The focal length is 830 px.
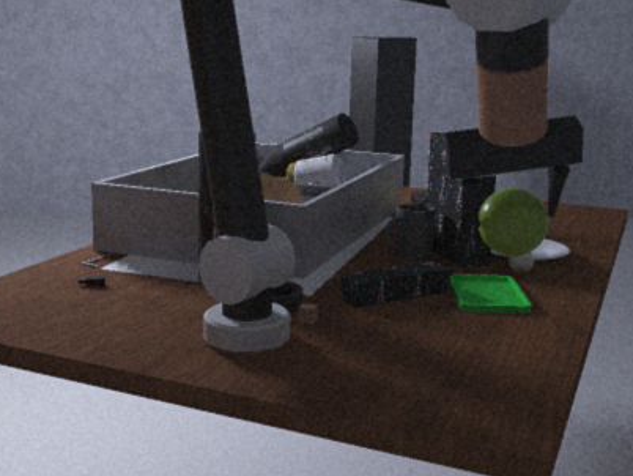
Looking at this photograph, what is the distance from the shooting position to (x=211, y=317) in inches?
42.09

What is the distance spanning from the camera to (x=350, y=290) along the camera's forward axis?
123.3cm

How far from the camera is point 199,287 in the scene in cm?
129.8

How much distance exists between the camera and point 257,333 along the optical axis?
3.414 feet

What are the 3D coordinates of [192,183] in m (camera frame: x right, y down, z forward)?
(-0.262, -0.116, 1.773)

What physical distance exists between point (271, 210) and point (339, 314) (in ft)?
0.781

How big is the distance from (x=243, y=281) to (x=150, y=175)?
2.156ft

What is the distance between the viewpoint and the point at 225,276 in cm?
103.6

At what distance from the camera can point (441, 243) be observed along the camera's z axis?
1.502m

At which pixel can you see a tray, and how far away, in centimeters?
[488, 293], 129.1 centimeters

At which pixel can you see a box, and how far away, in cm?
(396, 284), 124.8 cm

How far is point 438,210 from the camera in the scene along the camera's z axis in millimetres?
1508

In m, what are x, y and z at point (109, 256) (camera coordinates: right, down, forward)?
(-0.356, 0.031, 1.450)

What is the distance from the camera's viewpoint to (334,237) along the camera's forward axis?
4.832ft

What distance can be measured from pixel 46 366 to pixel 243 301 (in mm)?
250

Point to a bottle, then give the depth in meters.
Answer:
(312, 144), 1.777 meters
